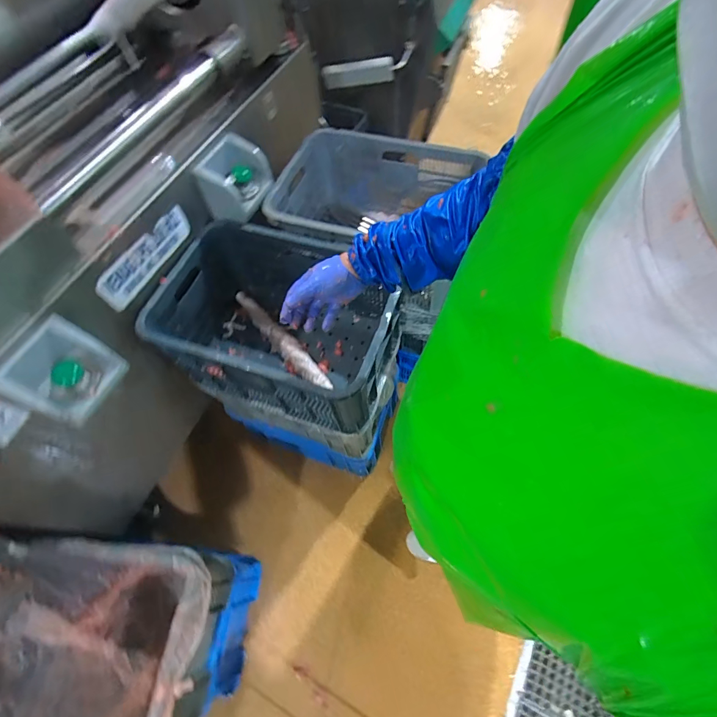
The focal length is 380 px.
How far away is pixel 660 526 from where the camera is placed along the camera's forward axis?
152mm

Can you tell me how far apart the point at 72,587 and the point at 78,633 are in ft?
0.350

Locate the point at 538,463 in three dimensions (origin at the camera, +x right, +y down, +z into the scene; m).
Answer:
(0.102, 0.059, 0.215)

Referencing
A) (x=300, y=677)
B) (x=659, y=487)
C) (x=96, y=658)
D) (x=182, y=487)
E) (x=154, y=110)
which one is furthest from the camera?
(x=182, y=487)

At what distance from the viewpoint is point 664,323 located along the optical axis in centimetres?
15.2

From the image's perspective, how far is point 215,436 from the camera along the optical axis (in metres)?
1.375

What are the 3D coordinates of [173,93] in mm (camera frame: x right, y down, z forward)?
(-395, -566, 812)

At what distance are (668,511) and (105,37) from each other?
127.8 cm

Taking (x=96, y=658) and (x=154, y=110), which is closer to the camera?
(x=154, y=110)

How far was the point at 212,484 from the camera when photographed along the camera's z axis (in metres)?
1.361

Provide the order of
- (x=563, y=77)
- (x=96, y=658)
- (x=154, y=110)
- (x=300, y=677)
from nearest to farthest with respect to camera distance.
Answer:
1. (x=563, y=77)
2. (x=154, y=110)
3. (x=96, y=658)
4. (x=300, y=677)

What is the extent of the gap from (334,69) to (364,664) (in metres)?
1.930

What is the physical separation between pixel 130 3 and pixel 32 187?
48.4cm

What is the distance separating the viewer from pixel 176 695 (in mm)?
736

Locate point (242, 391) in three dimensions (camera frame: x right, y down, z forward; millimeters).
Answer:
(-295, 83, 963)

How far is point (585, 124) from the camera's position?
21.4 cm

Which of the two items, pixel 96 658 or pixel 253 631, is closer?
pixel 96 658

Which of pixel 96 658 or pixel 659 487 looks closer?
pixel 659 487

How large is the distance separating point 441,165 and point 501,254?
913mm

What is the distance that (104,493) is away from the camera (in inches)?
38.44

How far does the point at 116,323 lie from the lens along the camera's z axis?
79.0cm

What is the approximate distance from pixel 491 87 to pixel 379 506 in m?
2.486

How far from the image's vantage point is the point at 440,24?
1397mm
